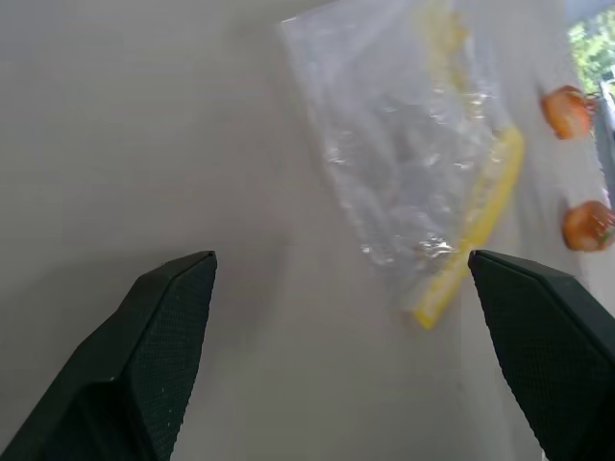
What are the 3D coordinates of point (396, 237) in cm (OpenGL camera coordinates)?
(3.8, -0.2, -16.4)

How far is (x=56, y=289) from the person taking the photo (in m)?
0.07

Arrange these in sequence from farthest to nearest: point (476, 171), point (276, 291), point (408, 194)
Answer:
point (476, 171) > point (408, 194) > point (276, 291)

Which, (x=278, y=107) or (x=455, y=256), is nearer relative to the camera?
(x=278, y=107)

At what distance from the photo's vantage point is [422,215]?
0.18 metres

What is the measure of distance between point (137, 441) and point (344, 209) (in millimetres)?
101

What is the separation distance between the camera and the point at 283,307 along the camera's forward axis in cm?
11.5

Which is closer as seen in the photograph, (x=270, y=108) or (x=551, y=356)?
(x=551, y=356)

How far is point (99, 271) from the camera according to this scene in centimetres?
8.1

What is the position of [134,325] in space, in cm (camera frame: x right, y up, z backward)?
(-2.9, -1.5, -6.3)

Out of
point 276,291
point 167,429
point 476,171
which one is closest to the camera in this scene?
point 167,429

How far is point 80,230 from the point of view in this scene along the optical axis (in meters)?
0.08

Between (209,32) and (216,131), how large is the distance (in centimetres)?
3.1

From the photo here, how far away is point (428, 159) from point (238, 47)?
11.5 centimetres

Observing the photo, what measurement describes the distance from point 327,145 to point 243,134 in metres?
0.04

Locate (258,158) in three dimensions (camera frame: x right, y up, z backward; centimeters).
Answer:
(-1.5, 2.3, -11.8)

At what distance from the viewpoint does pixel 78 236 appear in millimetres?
81

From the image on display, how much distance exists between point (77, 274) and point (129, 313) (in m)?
0.02

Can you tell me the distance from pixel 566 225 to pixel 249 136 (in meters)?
0.40

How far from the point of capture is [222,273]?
0.10 metres

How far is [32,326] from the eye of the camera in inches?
2.83

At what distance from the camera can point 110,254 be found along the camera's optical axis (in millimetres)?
84

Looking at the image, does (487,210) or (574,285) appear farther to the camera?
(487,210)
